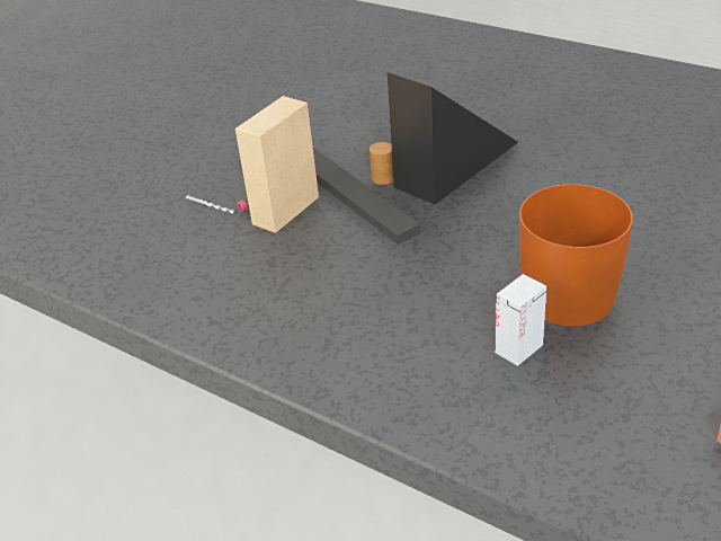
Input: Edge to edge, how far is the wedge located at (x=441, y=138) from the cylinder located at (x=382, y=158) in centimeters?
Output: 0.7 cm
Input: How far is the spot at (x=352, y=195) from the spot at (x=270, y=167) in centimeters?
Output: 8.3 cm
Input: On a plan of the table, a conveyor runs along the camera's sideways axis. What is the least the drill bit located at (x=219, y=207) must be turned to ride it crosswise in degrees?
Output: 55 degrees
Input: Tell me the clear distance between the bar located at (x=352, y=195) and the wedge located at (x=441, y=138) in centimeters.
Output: 2.3 cm
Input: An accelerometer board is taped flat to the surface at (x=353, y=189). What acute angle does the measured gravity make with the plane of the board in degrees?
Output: 90 degrees
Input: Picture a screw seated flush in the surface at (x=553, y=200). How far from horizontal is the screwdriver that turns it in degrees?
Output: 2 degrees
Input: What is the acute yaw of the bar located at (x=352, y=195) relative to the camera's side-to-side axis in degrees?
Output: 55 degrees
